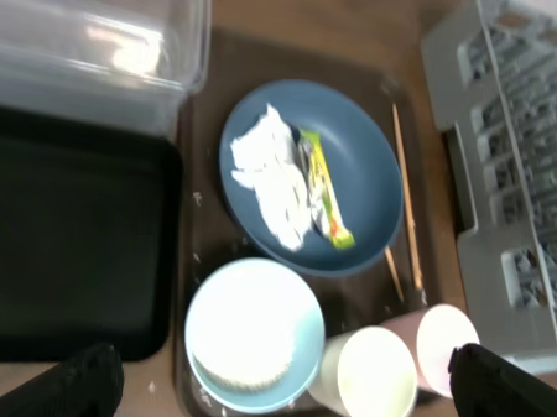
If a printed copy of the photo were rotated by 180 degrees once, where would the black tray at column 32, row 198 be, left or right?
right

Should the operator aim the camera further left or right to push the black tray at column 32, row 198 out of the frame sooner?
right

